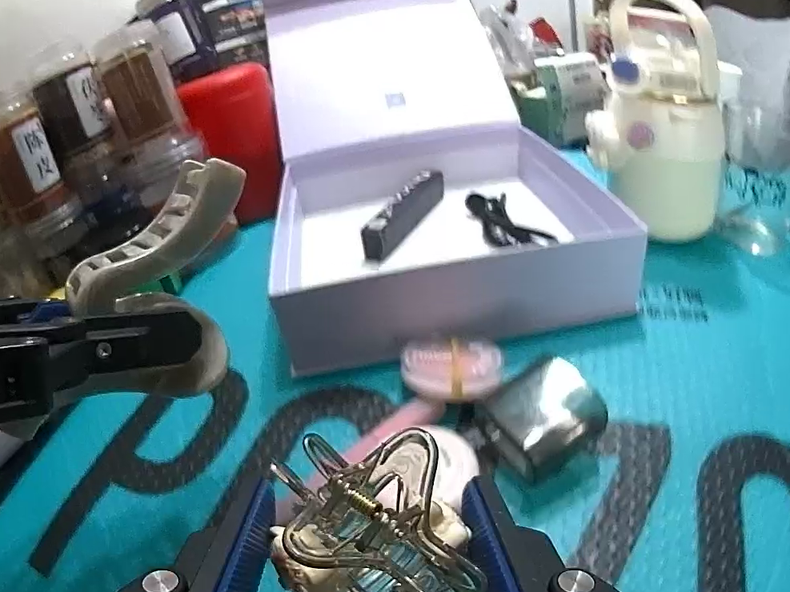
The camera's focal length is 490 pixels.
Does the round pink compact have a width larger than 3 inches?
no

The box near 385,71 remains still. In the picture, must the black hair clip travel down or up to get to it?
up

The box near 385,71 stays put while the round pink compact is moved to it. Is that move closer to the camera or farther from the camera?
farther

In the camera's frame, what displacement brings the black hair clip near 500,230 to where the round pink compact near 451,370 is? Give left/right, up/down and forward/back. I need it in inches. Positive means right and down and forward.
(-2.2, +4.0, -4.2)

